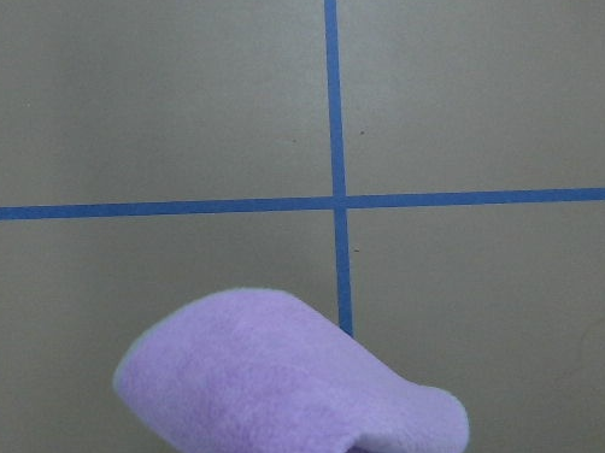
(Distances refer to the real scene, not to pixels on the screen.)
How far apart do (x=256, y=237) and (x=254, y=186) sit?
0.135ft

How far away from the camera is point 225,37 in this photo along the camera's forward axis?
1.491 ft

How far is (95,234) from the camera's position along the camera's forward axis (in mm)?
420

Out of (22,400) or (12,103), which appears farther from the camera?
(12,103)

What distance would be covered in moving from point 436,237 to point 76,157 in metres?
0.288

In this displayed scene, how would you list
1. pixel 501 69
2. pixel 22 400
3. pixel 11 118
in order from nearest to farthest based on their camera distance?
pixel 22 400 < pixel 11 118 < pixel 501 69

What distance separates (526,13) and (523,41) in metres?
0.026

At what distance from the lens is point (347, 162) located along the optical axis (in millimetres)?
443

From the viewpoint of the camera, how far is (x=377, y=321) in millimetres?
422

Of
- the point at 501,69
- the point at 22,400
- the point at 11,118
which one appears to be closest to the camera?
the point at 22,400

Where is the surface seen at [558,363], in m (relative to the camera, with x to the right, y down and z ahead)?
(0.189, 0.101, 0.425)

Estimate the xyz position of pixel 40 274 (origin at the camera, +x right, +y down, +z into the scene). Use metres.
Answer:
(-0.198, 0.036, 0.412)

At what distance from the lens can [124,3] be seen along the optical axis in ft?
1.488

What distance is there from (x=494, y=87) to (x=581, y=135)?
0.079 m

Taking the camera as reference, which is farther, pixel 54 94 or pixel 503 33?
pixel 503 33

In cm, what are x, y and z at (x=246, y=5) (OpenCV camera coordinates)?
(-4.7, -18.5, 46.1)

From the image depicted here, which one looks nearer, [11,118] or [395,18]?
[11,118]

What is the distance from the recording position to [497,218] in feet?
1.451

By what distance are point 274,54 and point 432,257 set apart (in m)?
0.206

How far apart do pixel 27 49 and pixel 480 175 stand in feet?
1.245

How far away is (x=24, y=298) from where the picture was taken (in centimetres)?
40.8

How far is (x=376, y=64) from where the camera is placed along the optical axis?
459mm

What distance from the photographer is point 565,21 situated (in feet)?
1.565
